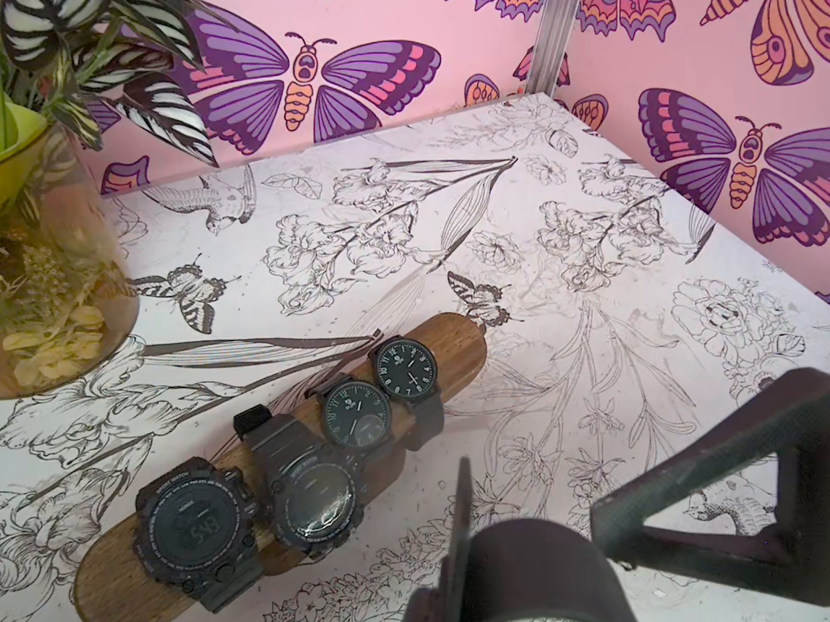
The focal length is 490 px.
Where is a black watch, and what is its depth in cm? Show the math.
Location: (312, 472)
Edges: (288, 415), (336, 545)
Apparent span = √((336 - 288)² + (545 - 415)²) = 139 px
Actual span ≈ 7.0 cm
Depth = focal length · actual span / apparent span = 490 · 7.0 / 139 = 24.7 cm
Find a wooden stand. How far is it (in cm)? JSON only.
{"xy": [129, 605], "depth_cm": 21.8}
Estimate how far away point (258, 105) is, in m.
0.56
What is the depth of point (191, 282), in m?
0.44
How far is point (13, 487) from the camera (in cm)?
31.7
